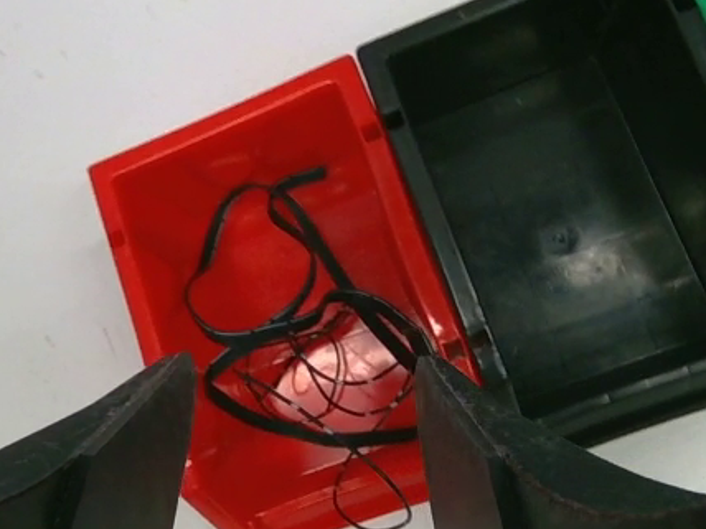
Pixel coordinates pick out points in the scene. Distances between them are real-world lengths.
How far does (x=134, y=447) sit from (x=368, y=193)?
23.4 centimetres

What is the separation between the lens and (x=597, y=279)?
0.977 ft

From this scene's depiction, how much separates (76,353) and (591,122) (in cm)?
28.5

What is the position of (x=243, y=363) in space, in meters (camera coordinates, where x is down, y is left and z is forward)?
(0.045, 0.050, 0.291)

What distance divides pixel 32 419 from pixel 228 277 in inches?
5.29

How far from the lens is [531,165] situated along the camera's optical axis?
31.2 cm

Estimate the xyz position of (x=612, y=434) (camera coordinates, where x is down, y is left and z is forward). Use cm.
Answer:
(6.8, -10.3, 25.6)

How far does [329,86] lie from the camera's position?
0.26 metres

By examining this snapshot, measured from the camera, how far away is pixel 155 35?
360 mm

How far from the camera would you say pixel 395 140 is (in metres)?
0.24

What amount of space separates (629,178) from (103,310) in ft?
0.89

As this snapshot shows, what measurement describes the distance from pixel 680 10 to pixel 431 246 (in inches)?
4.89

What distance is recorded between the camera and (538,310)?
0.983ft

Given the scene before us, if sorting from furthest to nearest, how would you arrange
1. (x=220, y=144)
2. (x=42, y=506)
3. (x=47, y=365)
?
(x=47, y=365) → (x=220, y=144) → (x=42, y=506)

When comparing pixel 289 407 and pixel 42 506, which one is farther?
pixel 289 407

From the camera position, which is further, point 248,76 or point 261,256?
point 248,76

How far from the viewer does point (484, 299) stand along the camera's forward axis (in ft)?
1.00

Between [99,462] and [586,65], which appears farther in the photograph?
[586,65]

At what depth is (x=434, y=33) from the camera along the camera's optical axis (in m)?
0.25

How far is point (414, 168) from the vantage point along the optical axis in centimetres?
24.3

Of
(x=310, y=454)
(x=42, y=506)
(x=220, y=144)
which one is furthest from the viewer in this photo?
(x=310, y=454)

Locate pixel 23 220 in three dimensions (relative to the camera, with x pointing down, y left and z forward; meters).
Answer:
(-0.025, 0.184, 0.355)

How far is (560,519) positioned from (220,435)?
0.23 metres
